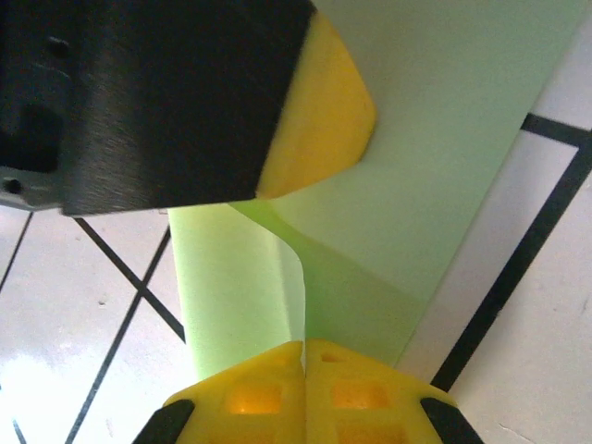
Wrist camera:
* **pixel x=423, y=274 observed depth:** 0.09m
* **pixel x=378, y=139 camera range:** 0.10m
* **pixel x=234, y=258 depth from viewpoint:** 0.12m
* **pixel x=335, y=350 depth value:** 0.08m
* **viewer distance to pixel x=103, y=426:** 0.14m
